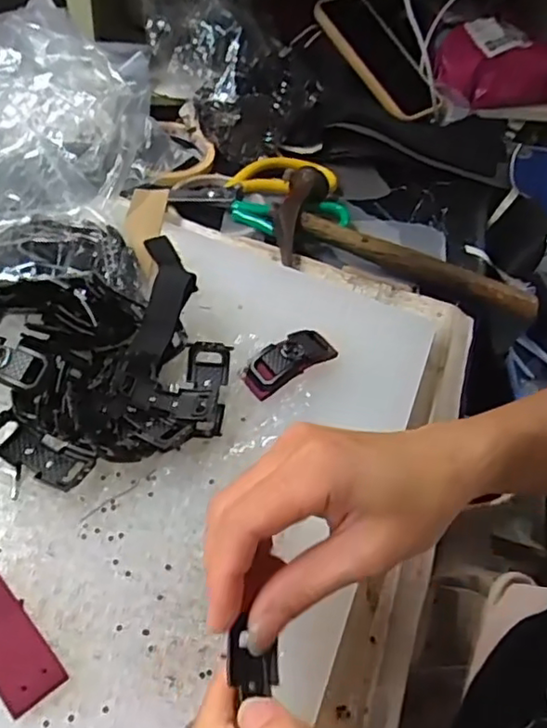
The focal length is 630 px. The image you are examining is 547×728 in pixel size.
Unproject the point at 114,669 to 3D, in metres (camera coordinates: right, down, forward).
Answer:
(-0.071, 0.137, 0.283)

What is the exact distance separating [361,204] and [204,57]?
20.6 centimetres

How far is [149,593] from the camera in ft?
1.00

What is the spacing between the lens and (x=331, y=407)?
0.39 metres

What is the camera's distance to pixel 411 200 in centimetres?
62.7

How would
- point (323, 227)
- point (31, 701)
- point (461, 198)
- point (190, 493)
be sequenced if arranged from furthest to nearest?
point (461, 198) → point (323, 227) → point (190, 493) → point (31, 701)

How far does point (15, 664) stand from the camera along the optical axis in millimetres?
271

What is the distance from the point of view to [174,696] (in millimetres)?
279

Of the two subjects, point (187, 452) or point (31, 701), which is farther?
point (187, 452)

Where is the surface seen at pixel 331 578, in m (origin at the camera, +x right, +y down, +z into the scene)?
(0.022, 0.082, 0.240)

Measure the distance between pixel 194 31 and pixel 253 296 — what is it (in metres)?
0.32

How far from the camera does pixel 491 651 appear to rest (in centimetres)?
40.2

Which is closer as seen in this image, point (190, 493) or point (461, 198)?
point (190, 493)

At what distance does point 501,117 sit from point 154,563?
64.9 centimetres

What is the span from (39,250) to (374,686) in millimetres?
310

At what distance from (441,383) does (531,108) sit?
456 mm

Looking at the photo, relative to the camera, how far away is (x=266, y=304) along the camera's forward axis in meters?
0.43

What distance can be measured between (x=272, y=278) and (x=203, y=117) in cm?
24.2

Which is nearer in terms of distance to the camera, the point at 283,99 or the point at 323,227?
the point at 323,227

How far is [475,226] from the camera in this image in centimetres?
68.5

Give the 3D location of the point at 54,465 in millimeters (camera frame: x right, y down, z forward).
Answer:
(-117, 54, 337)

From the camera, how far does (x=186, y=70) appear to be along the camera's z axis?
23.82 inches

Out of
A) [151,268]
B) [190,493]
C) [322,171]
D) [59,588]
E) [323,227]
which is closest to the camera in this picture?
[59,588]
